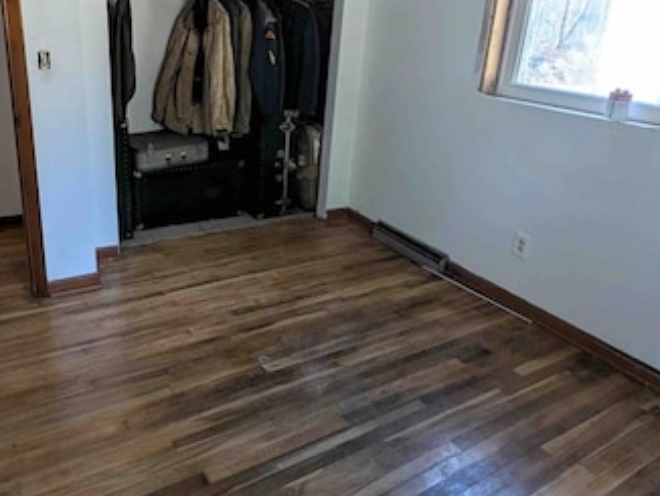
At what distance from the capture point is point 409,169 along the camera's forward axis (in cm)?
317

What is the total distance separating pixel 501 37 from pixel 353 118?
1.17 metres

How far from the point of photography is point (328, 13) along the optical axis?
342 cm

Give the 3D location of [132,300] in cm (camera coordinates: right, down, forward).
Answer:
(-97, 24, 250)

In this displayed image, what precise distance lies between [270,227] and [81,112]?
58.6 inches

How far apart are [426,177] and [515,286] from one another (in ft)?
2.53

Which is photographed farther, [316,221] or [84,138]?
[316,221]

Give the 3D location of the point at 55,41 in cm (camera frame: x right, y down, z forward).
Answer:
(-119, -89, 206)

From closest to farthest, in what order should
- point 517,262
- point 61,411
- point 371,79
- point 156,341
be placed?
point 61,411
point 156,341
point 517,262
point 371,79

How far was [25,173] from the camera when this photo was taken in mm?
2185

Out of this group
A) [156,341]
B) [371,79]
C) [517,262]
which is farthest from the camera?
[371,79]

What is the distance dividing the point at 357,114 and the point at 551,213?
1469mm

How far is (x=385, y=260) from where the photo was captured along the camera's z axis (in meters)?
3.17

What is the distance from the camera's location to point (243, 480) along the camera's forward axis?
167 centimetres

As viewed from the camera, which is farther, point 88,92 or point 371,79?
point 371,79

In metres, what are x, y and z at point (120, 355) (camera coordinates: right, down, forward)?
(-0.87, 0.42, 2.13)

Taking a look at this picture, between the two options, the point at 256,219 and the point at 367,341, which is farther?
the point at 256,219

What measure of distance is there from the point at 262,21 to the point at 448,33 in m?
1.09

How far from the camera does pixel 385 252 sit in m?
3.27

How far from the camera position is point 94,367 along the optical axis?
2047mm

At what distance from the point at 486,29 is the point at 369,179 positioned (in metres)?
1.24

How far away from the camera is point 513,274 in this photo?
108 inches

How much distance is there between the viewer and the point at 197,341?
2.27 metres
